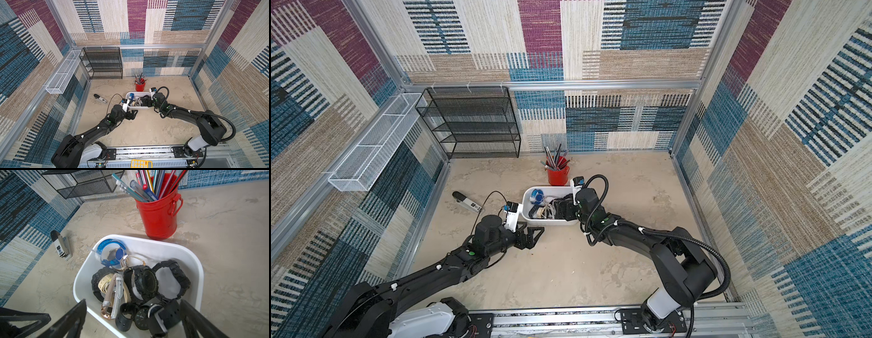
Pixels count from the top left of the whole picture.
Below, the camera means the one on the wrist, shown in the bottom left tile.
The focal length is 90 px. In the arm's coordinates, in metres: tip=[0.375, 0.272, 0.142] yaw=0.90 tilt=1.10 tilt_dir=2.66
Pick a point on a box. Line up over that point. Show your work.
Box: pixel (195, 263)
Where the gripper would land: (148, 312)
Offset right in the image ≈ 0.083 m
Offset up in the image ≈ 0.064 m
Image right, in the arm's axes = (cos(yaw), sin(yaw)) = (cos(0.90), sin(0.90)) = (0.622, 0.783)
Image up, in the arm's axes = (-sin(yaw), cos(yaw)) = (-0.783, 0.622)
Move = offset right × image right + offset up × image up = 0.083 × (0.622, 0.783) + 0.064 × (-0.783, 0.622) = (0.002, 0.105) m
New position = tip + move = (0.375, 0.272) + (0.002, 0.105) = (0.377, 0.377) m
Distance to move = √(0.002² + 0.105²) = 0.105 m
Lined up already (within 0.02 m)? 0.105 ≥ 0.02, so no
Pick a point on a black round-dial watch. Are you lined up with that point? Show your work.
Black round-dial watch: pixel (142, 317)
Where the gripper would land: (148, 312)
Offset right in the image ≈ -0.018 m
Offset up in the image ≈ -0.004 m
Image right, in the arm's axes = (cos(yaw), sin(yaw)) = (cos(0.90), sin(0.90)) = (0.622, 0.783)
Image up, in the arm's axes = (-sin(yaw), cos(yaw)) = (-0.783, 0.622)
Move = offset right × image right + offset up × image up = -0.018 × (0.622, 0.783) + (-0.004) × (-0.783, 0.622) = (-0.008, -0.017) m
New position = tip + move = (0.375, 0.272) + (-0.008, -0.017) = (0.367, 0.255) m
Distance to move = √((-0.008)² + (-0.017)²) = 0.019 m
Lined up (within 0.02 m)? 0.019 < 0.02, so yes
